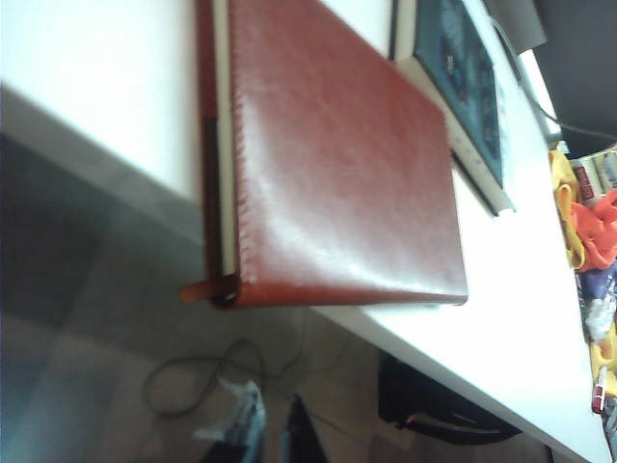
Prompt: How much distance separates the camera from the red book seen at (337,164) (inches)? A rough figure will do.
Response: Its depth is about 8 inches.

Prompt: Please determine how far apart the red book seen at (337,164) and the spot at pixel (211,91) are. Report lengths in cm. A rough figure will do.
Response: They're about 6 centimetres apart.

